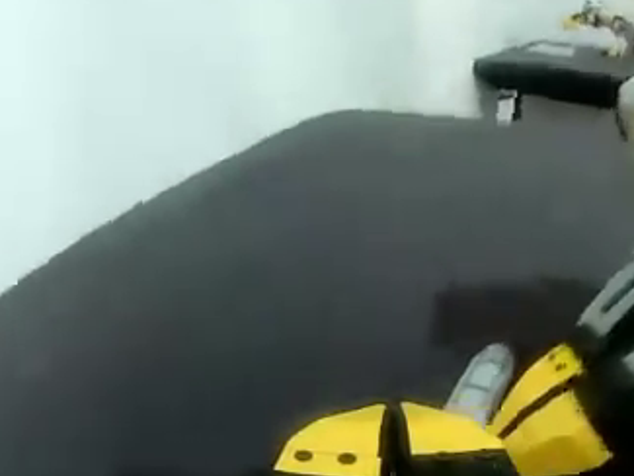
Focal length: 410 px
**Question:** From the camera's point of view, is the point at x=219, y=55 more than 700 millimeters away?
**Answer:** no

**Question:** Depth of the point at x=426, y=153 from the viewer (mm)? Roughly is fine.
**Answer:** 441 millimeters

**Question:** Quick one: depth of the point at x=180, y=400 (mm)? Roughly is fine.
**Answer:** 194 millimeters

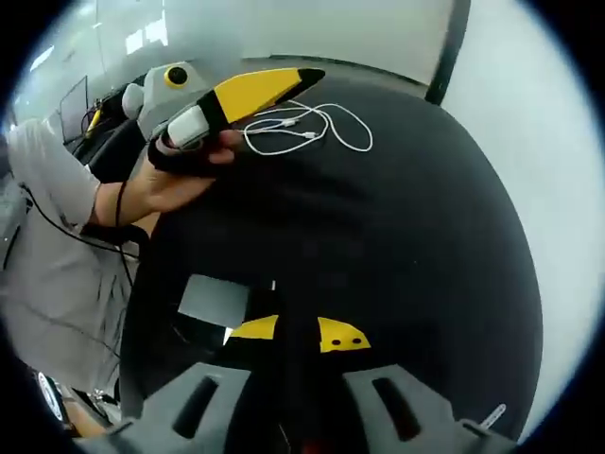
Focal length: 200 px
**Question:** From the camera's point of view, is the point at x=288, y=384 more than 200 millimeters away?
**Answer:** no

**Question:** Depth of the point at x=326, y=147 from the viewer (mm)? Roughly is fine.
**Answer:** 287 millimeters

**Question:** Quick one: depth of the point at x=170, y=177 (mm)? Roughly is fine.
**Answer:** 176 millimeters

